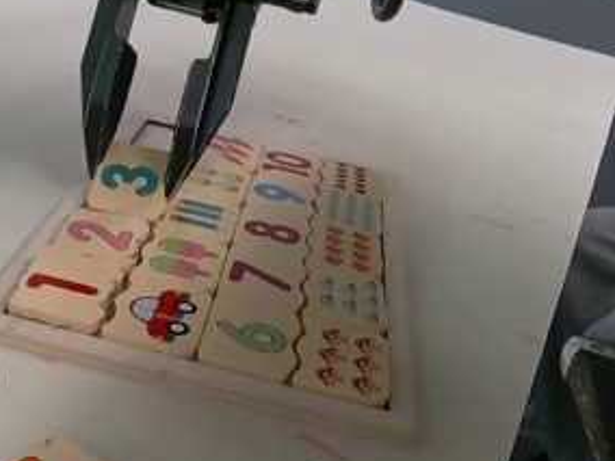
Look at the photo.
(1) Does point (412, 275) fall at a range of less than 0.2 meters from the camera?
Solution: no
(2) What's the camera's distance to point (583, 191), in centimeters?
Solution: About 46.0 centimeters.
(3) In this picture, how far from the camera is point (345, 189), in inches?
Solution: Estimated at 14.7 inches.
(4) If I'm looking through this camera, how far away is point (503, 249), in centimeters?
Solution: The camera is 37.0 centimeters from point (503, 249).
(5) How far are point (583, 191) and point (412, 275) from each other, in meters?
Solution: About 0.173 meters, straight-line.
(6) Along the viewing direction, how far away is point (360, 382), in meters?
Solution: Approximately 0.246 meters.
